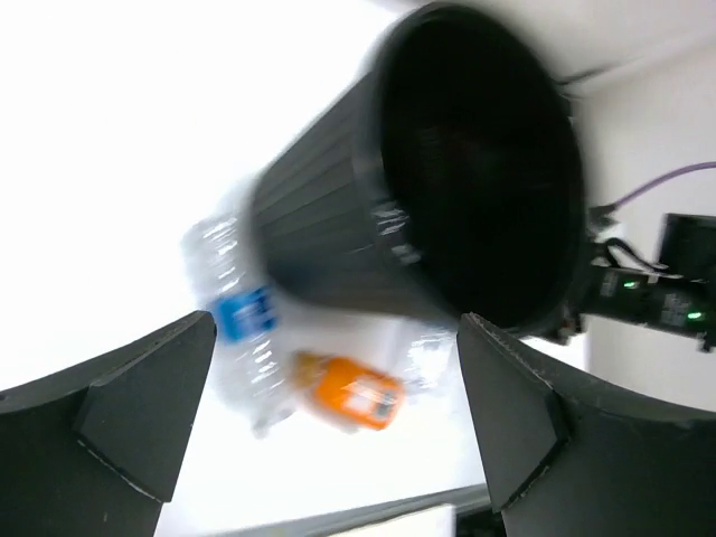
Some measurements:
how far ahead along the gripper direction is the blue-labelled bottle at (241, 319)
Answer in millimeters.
143 mm
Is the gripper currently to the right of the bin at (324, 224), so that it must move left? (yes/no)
Yes
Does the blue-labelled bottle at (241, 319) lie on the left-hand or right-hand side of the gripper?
Left
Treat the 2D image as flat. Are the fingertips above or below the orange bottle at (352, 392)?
Above
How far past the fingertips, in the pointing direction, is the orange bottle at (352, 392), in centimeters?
11.5 cm
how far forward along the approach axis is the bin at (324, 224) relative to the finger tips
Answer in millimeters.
142 mm
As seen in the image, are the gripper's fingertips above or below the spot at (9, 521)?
Above
